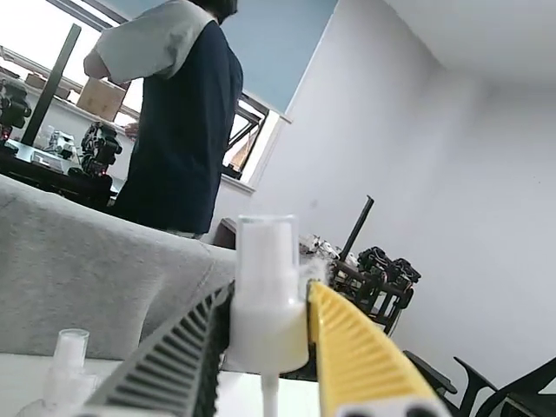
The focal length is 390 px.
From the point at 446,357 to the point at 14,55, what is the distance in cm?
233.5

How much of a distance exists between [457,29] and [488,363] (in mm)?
1738

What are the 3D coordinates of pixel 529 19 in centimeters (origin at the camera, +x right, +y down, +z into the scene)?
(118.0, -89.3, 184.1)

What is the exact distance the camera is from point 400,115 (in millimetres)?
2440

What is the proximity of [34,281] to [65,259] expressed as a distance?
0.127 ft

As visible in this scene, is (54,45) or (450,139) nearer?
(54,45)

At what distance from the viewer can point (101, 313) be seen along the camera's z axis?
473 mm

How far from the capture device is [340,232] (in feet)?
7.855

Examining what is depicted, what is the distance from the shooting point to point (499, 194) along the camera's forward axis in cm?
210.0

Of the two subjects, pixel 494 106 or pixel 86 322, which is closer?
pixel 86 322

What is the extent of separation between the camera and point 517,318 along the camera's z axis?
1824 millimetres

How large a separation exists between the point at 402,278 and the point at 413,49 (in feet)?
4.805

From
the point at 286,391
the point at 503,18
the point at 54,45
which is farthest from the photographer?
the point at 503,18

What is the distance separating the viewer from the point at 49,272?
17.11 inches

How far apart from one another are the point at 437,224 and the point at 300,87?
1119 millimetres

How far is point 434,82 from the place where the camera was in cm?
250.4

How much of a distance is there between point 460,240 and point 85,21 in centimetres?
206.6

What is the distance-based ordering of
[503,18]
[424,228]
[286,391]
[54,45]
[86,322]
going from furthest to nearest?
[424,228], [503,18], [54,45], [286,391], [86,322]

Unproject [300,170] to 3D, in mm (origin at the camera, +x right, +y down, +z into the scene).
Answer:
(112, -208, 2148)

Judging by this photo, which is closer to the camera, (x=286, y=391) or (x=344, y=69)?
(x=286, y=391)

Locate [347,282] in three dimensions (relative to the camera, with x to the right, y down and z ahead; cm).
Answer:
(29.4, 32.0, 169.0)

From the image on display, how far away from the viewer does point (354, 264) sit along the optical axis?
1.811 meters

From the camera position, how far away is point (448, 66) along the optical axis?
2.498 m
